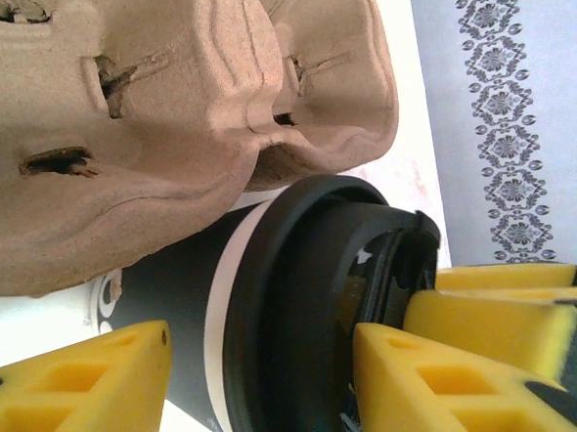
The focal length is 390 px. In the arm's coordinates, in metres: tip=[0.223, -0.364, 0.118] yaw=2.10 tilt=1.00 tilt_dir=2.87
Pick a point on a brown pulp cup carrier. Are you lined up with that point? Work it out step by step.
Brown pulp cup carrier: pixel (128, 95)
Where the gripper would land if lowered straight down: (260, 341)
Offset right in the image ~ -0.012 m
Offset up in the image ~ 0.074 m
Image right, in the arm's axes = (cos(yaw), sin(yaw)) = (cos(2.10), sin(2.10)) = (-0.505, 0.863)
Image up, in the arm's axes = (-sin(yaw), cos(yaw)) = (-0.863, -0.505)
Move = offset right * image right + offset up * image up = -0.012 * (-0.505, 0.863) + 0.074 * (-0.863, -0.505) = (-0.058, -0.048) m
New position = tip + move = (0.223, -0.364) + (-0.058, -0.048) = (0.165, -0.412) m
Length of the move = sqrt((-0.058)**2 + (-0.048)**2) = 0.075 m
Lined up (within 0.02 m)? 0.075 >= 0.02, so no
